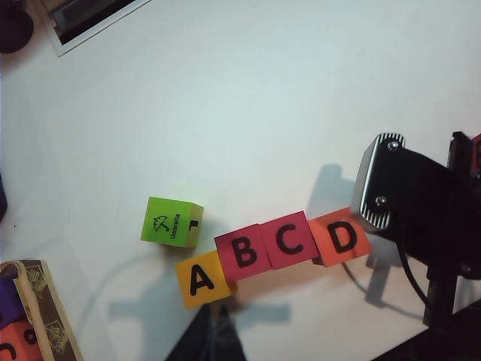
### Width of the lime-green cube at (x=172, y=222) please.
6.7 cm.

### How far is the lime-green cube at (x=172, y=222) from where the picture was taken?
38.2 cm.

